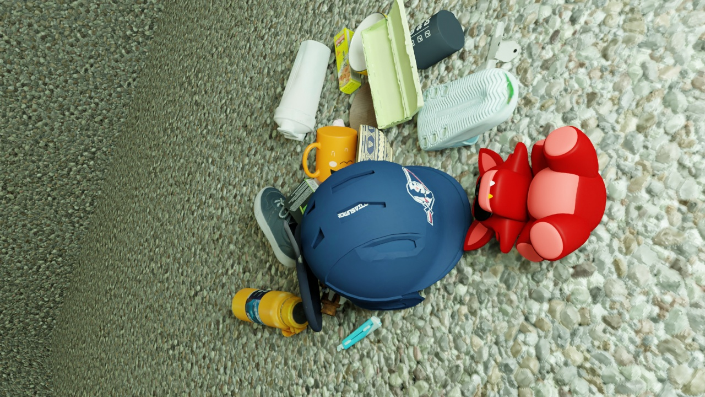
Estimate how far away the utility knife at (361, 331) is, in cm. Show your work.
Edges: (336, 348), (380, 319)
True span across the line of sight ~ 9.4 cm
Apparent span = sqrt((380 - 336)**2 + (348 - 319)**2) = 53 px
Focal length ~ 510 px
Depth = focal length * true span / apparent span = 510 * 9.4 / 53 = 90.5 cm
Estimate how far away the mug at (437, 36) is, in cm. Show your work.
Edges: (414, 52), (460, 25)
True span across the line of sight ~ 9.3 cm
Apparent span = sqrt((460 - 414)**2 + (52 - 25)**2) = 53 px
Depth = focal length * true span / apparent span = 510 * 9.3 / 53 = 89.5 cm
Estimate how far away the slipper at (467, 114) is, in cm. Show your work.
Edges: (416, 126), (518, 92)
True span across the line of sight ~ 16.3 cm
Apparent span = sqrt((518 - 416)**2 + (126 - 92)**2) = 108 px
Depth = focal length * true span / apparent span = 510 * 16.3 / 108 = 77.0 cm
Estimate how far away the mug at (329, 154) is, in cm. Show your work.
Edges: (323, 126), (323, 181)
True span across the line of sight ~ 10.7 cm
Apparent span = 181 - 126 = 55 px
Depth = focal length * true span / apparent span = 510 * 10.7 / 55 = 99.2 cm
